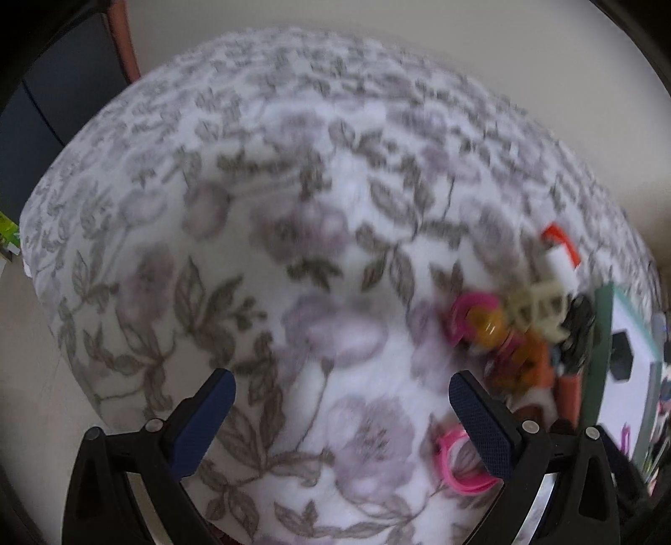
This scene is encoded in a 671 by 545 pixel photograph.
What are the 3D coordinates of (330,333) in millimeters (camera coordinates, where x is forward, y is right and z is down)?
(158, -6, 24)

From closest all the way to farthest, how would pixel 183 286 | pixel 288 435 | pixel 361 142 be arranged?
pixel 288 435, pixel 183 286, pixel 361 142

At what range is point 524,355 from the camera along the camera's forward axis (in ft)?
0.415

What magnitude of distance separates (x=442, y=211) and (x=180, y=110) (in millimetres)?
335

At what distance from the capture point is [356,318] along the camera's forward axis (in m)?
0.162

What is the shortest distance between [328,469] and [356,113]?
313mm

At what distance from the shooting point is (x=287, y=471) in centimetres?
12.9

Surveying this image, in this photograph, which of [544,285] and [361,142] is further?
[361,142]

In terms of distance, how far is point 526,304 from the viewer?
16.2 centimetres

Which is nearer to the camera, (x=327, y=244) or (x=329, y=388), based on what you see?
(x=329, y=388)

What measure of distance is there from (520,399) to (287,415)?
0.153 m

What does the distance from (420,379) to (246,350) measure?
0.365 feet

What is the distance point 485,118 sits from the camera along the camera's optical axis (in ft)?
0.832

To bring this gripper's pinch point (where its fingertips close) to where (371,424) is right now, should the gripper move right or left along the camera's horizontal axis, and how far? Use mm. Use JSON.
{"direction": "right", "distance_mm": 19}

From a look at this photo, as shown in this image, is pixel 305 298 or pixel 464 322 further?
pixel 305 298

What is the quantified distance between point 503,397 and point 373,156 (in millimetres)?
226

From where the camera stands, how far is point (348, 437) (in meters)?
0.140

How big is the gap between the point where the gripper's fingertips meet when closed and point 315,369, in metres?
0.027

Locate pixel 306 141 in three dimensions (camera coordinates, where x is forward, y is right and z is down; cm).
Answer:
(20.5, -3.1, -14.1)

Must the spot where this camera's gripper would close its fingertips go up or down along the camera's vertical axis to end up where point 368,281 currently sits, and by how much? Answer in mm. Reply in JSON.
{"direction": "up", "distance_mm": 44}

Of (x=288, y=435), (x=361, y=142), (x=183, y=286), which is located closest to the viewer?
(x=288, y=435)

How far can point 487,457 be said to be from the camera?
0.066 meters

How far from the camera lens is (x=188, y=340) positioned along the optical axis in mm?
148

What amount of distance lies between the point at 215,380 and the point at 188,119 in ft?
0.986

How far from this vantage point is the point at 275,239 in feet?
0.569

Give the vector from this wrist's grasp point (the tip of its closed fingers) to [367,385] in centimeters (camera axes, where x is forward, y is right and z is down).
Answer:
(2.0, 1.7, 2.1)

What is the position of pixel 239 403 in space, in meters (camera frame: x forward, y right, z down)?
(0.141, -0.062, 0.067)
